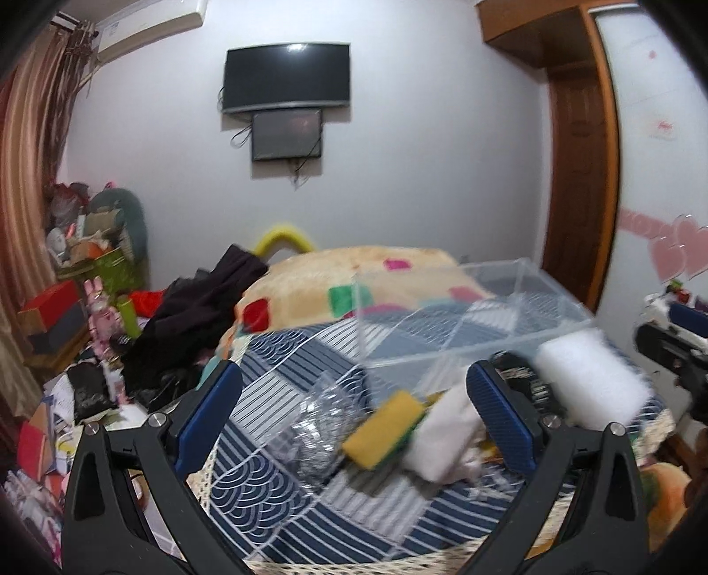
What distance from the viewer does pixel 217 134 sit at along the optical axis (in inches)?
49.31

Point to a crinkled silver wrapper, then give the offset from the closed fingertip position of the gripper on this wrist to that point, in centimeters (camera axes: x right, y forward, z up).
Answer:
[319,419], offset (-2.8, 6.7, -7.3)

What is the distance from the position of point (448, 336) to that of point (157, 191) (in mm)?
1751

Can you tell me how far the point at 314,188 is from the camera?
151.7 centimetres

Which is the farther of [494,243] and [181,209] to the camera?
[494,243]

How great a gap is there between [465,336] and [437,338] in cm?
3.8

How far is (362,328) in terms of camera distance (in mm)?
255

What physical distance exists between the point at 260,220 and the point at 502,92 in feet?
6.65

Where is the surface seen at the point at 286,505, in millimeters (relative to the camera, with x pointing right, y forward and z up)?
(-53, 157, -172)

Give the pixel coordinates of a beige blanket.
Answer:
(354, 273)

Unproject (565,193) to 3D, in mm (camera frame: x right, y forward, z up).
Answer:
(1704, 1620, 742)

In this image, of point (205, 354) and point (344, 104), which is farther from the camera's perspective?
point (344, 104)

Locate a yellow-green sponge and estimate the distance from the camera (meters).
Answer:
(384, 429), 0.173 meters

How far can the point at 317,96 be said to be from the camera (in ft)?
4.09

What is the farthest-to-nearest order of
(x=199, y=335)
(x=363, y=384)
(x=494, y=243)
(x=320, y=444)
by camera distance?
1. (x=494, y=243)
2. (x=199, y=335)
3. (x=363, y=384)
4. (x=320, y=444)

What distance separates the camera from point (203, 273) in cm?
91.5

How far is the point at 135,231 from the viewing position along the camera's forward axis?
1191mm

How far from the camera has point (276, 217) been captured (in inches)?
60.31

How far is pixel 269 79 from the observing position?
1.14m

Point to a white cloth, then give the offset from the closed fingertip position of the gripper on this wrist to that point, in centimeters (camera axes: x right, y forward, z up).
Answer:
[446, 433], offset (6.4, 3.1, -6.8)

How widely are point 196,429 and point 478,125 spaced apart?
6.927 feet

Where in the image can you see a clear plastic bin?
(463, 310)

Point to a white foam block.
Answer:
[589,375]
